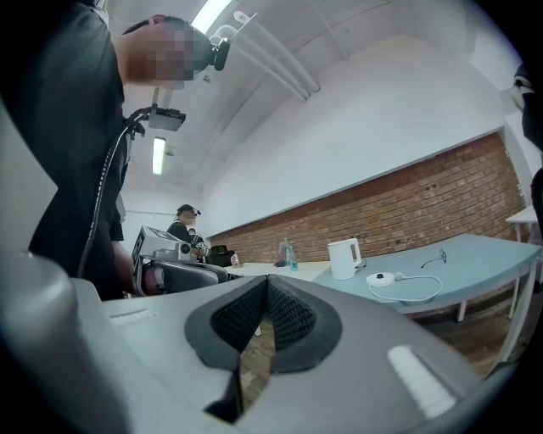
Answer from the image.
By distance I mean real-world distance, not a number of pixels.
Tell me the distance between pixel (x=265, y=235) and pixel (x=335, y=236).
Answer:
Approx. 1.1m
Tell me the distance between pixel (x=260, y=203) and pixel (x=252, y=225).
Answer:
Approx. 0.5m
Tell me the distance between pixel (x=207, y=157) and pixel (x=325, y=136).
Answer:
Approx. 2.6m
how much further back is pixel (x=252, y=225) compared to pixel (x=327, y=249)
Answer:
Approx. 0.9m
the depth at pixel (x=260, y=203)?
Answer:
Approx. 1.9m
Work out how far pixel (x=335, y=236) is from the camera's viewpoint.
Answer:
Approx. 1.2m
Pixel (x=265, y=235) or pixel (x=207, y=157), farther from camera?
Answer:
Pixel (x=207, y=157)
